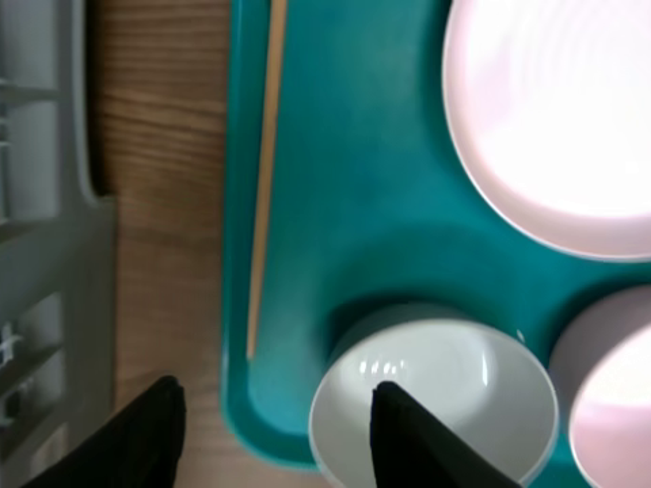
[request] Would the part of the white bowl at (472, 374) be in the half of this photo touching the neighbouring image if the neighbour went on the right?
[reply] yes
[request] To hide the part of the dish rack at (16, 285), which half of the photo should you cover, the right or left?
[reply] left
